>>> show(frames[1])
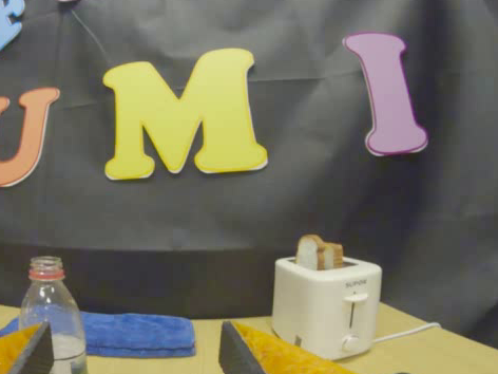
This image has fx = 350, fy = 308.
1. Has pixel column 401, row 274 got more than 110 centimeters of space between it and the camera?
no
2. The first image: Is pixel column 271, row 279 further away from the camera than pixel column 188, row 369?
yes
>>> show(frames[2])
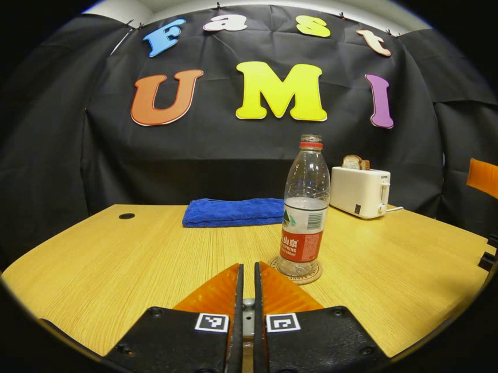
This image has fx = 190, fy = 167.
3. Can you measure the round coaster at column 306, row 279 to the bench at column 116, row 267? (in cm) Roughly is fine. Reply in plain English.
Straight-line distance, the round coaster at column 306, row 279 to the bench at column 116, row 267: 30 centimeters.
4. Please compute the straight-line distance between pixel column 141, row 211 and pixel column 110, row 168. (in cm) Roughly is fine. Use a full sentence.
Measured in 3D, the distance from pixel column 141, row 211 to pixel column 110, row 168 is 31 centimeters.
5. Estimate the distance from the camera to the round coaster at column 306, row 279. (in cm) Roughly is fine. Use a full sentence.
The camera sees the round coaster at column 306, row 279 at a depth of 22 centimeters.
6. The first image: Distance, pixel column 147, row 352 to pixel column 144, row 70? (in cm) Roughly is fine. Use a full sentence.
Taking depth into account, pixel column 147, row 352 and pixel column 144, row 70 are 69 centimeters apart.
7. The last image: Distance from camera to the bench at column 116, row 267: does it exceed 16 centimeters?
yes
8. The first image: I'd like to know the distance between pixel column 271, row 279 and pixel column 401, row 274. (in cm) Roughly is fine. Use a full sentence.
Pixel column 271, row 279 and pixel column 401, row 274 are 29 centimeters apart.
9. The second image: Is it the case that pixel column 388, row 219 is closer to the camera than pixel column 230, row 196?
yes
